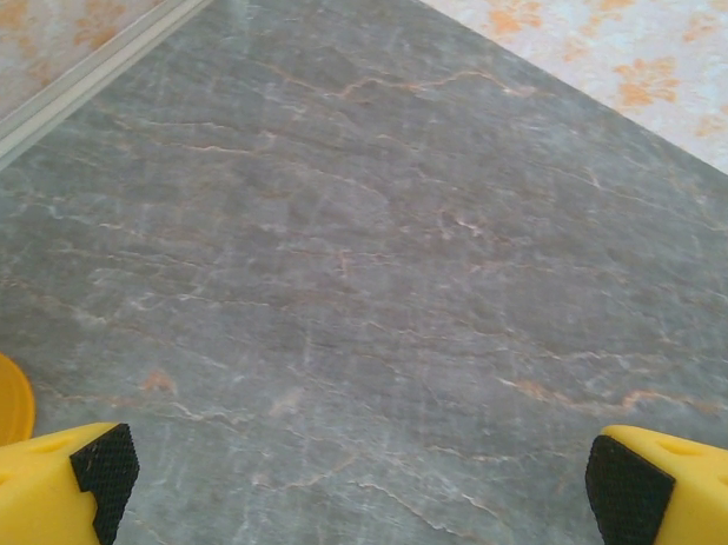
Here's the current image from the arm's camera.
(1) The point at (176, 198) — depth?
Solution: Looks like 31.9 cm.
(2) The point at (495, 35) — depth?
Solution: Looks like 46.1 cm.
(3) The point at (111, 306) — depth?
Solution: Looks like 28.0 cm.
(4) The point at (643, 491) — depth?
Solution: Looks like 7.4 cm.
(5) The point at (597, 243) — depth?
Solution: Looks like 38.4 cm.
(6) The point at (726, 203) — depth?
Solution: Looks like 43.7 cm.
